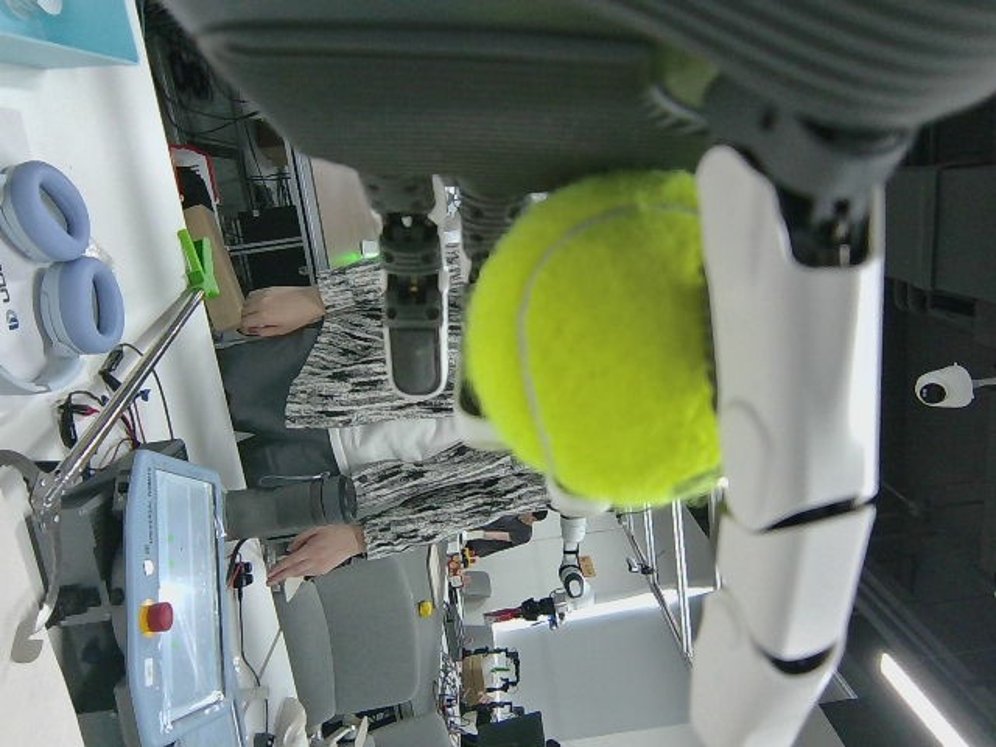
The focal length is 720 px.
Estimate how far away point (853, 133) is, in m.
0.067
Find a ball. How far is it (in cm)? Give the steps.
Position in the image: (589, 349)
Endpoints: (574, 184), (600, 499)
Size in pixels = √((600 - 574)² + (499 - 184)²) = 316 px
True size ≈ 4.7 cm
Depth = focal length · true size / size in pixels = 720 · 4.7 / 316 = 10.7 cm
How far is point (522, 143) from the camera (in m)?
0.093
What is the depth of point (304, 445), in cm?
127.5
